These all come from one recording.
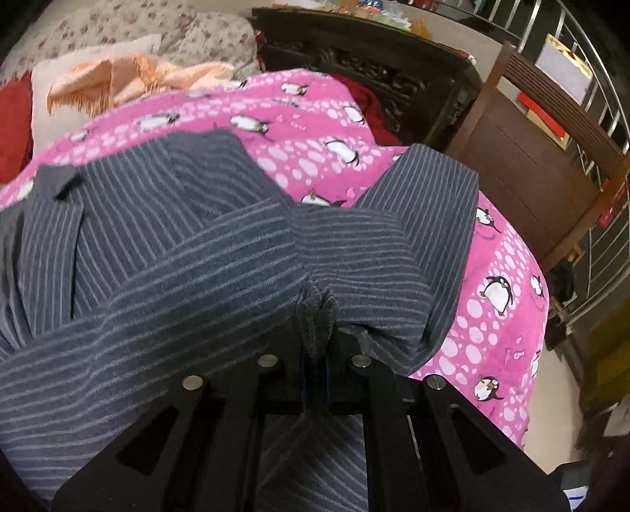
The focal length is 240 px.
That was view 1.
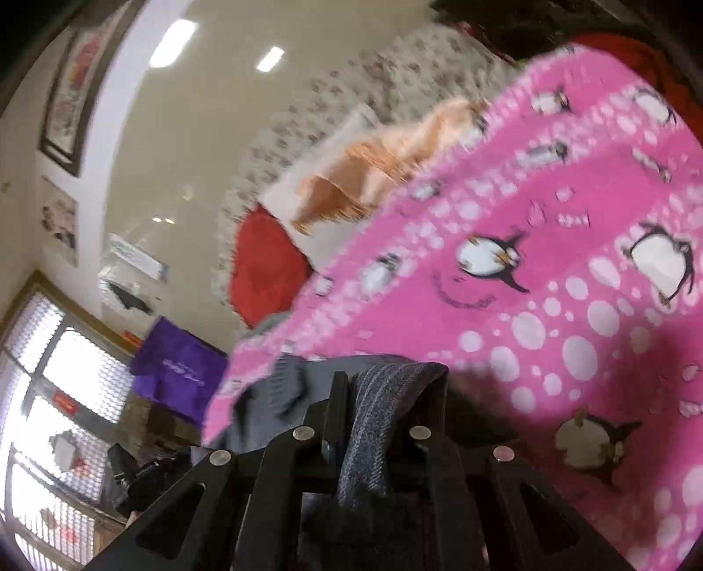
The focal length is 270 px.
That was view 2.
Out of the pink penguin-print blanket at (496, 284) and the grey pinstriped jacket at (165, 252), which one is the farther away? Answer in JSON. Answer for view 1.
{"value": "pink penguin-print blanket"}
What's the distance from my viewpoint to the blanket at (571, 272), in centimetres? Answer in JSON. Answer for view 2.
{"value_cm": 11.9}
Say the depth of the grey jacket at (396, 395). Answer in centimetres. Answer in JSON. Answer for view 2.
{"value_cm": 9.6}
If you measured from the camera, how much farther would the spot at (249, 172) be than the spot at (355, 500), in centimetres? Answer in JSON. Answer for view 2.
{"value_cm": 66.3}
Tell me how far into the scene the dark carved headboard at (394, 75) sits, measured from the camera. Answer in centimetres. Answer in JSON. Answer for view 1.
{"value_cm": 53.8}
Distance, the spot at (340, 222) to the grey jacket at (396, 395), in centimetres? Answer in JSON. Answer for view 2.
{"value_cm": 53.7}
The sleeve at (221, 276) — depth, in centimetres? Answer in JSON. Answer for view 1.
{"value_cm": 14.1}
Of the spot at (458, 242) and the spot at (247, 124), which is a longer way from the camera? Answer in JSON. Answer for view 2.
{"value": "spot at (247, 124)"}
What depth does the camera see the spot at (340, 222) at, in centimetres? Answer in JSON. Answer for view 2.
{"value_cm": 57.9}
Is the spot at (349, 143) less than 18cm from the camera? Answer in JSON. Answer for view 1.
{"value": false}
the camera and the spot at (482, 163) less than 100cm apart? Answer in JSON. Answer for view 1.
{"value": true}
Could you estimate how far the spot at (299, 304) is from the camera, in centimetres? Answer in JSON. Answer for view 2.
{"value_cm": 45.9}
